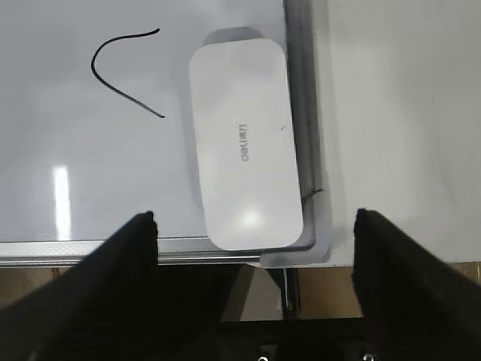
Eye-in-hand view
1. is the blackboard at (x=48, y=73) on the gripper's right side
no
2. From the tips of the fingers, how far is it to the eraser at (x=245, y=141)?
~12 centimetres
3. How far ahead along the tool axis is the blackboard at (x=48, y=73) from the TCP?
~19 centimetres
